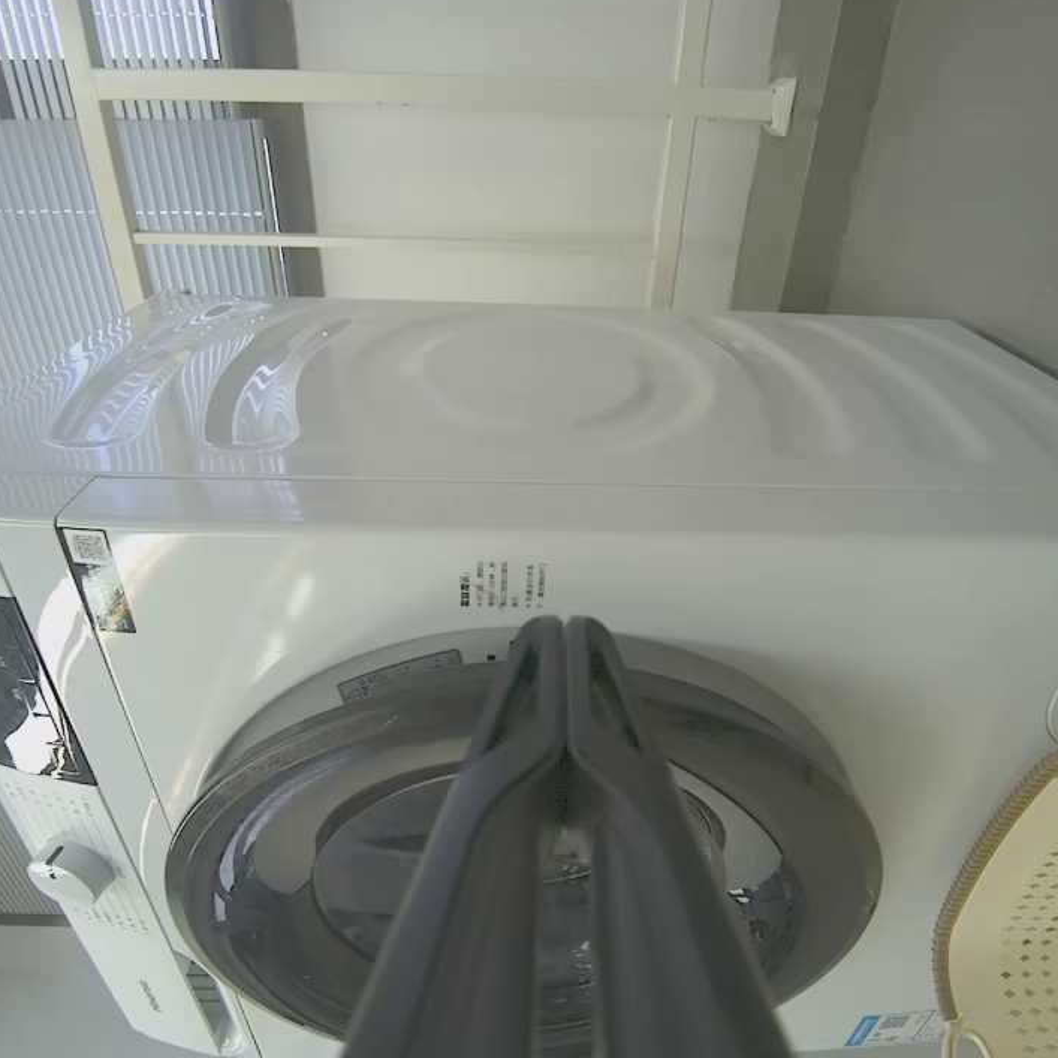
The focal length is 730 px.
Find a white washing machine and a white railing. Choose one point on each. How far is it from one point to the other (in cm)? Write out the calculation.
White washing machine: pixel (220, 554), depth: about 35.5 cm
White railing: pixel (680, 98), depth: about 91.4 cm
Gap in the image plane: about 64.5 cm
Depth gap = 91.4 - 35.5 = 55.9 cm
Straight-line distance = sqrt(gap in the image plane^2 + depth gap^2) = sqrt(64.5^2 + 55.9^2) = 85.4 cm
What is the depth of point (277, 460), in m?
0.406
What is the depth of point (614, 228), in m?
1.011
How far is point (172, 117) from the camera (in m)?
0.915
